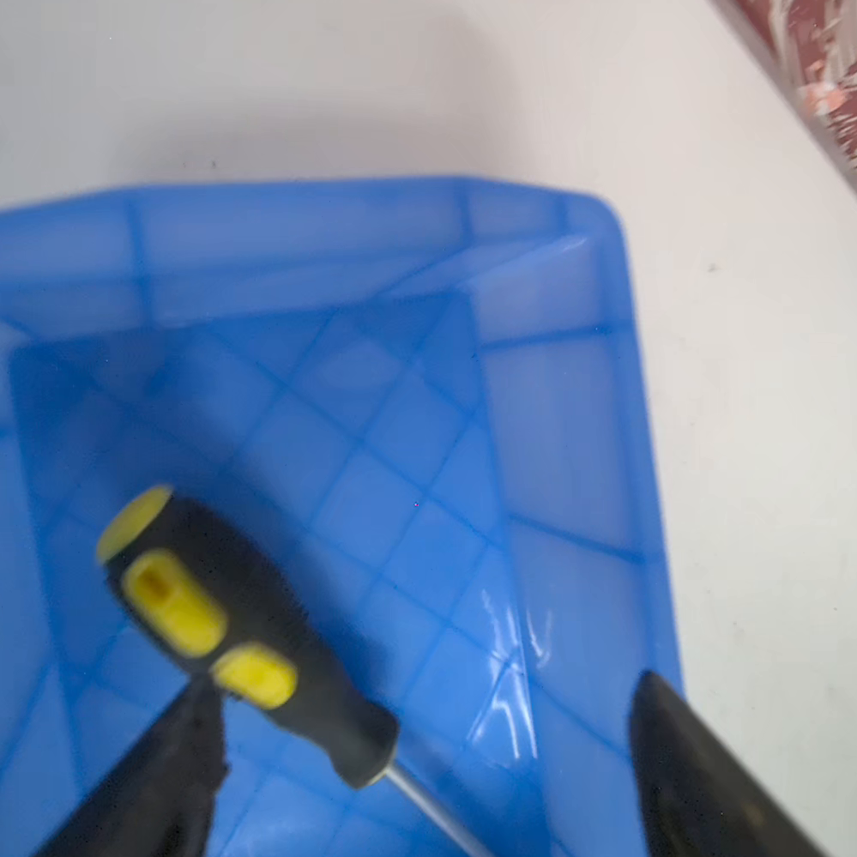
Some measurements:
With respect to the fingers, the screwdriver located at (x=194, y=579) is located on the left.
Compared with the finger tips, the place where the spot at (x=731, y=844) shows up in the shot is lower.
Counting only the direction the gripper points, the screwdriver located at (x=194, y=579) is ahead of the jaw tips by 0.03 metres.
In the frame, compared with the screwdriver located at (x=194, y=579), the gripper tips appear lower.
